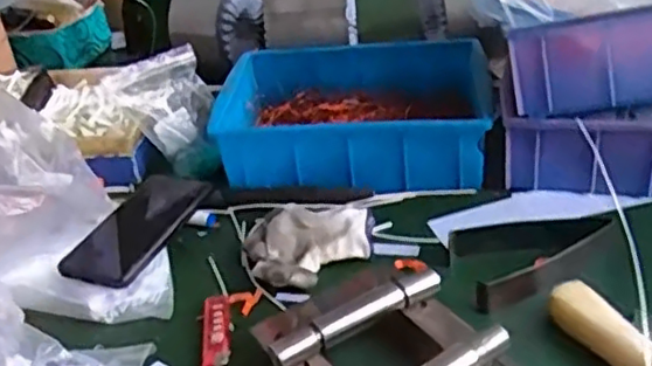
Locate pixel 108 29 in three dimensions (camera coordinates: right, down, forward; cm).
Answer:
(-36.9, -25.9, 127.0)

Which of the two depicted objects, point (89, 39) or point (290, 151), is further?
point (89, 39)

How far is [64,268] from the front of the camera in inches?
28.10

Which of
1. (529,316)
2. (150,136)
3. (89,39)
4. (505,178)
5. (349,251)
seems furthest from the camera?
(89,39)

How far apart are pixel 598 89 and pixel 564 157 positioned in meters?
0.08

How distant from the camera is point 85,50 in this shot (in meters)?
1.24

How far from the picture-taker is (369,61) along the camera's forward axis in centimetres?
92.0

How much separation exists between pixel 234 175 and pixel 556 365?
0.39 m

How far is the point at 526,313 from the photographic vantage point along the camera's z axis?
59.9 cm

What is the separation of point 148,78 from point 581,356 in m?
0.56

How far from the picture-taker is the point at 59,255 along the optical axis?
2.343 feet

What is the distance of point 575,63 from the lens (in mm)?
664

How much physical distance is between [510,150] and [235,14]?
479mm

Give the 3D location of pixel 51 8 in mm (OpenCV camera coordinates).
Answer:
(-448, -285, 1232)

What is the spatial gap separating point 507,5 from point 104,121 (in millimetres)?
501

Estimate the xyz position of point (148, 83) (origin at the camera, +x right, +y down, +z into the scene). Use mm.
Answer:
(-204, -114, 860)

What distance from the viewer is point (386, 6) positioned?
58.51 inches

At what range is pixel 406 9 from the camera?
1.46m

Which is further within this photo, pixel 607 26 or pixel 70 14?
pixel 70 14

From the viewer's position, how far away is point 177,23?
101.7cm

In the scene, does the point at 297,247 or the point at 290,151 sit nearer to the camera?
the point at 297,247

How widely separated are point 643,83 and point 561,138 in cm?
9.1

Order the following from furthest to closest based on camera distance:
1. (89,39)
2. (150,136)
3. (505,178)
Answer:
(89,39) → (150,136) → (505,178)
